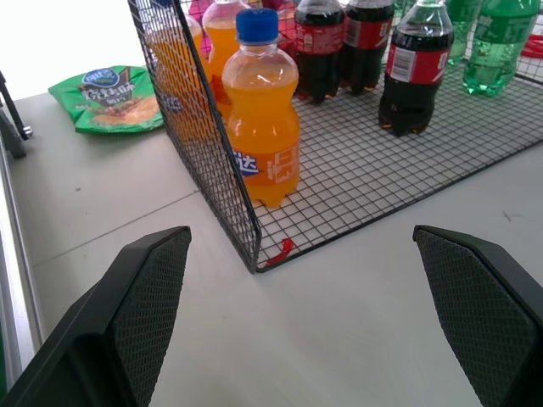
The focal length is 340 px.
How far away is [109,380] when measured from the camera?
6.1cm

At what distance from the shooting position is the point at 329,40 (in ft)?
1.264

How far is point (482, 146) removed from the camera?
0.362 metres

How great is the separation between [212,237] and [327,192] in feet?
0.380

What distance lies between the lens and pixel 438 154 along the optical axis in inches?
13.95

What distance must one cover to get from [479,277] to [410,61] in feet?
1.026

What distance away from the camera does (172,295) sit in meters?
0.088

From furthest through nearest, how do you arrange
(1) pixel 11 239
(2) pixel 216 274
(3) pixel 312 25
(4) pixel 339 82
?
(4) pixel 339 82 → (3) pixel 312 25 → (2) pixel 216 274 → (1) pixel 11 239

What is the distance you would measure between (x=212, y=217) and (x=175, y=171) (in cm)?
8.9

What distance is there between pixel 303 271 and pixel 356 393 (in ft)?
0.292

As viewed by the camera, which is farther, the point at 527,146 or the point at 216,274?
the point at 527,146

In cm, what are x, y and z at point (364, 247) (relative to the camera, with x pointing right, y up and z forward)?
(7.3, -3.4, 26.5)

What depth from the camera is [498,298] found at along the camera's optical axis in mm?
66

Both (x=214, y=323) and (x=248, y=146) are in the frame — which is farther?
(x=248, y=146)

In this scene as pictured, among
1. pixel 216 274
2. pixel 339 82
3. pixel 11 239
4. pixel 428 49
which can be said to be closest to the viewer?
pixel 11 239

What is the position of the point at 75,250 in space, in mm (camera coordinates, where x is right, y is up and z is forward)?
(-168, -39, 282)

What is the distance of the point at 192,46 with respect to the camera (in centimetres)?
17.7

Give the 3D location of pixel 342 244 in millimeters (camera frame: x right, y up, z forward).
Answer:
(57, -32, 269)

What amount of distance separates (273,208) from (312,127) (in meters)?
0.148

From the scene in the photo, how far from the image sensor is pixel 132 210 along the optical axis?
316 millimetres

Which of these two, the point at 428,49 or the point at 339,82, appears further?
the point at 339,82

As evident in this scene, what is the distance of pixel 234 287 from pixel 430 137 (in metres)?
0.286

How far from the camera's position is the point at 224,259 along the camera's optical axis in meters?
0.265
